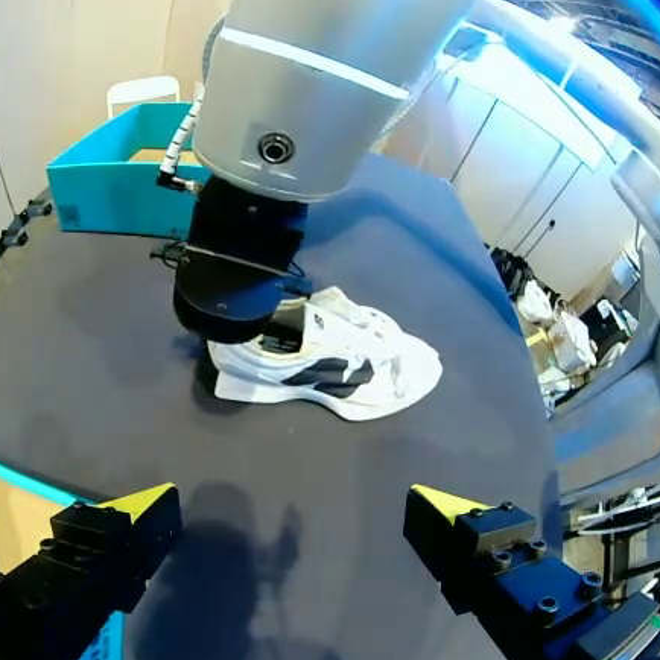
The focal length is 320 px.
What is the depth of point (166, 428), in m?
0.325
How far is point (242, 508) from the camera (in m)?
0.303
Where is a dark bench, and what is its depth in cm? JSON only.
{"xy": [58, 345], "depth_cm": 33.7}
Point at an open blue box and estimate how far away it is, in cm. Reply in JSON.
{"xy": [119, 201], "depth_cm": 39.5}
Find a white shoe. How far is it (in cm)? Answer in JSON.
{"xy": [345, 365], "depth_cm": 31.9}
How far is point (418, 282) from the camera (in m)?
0.547
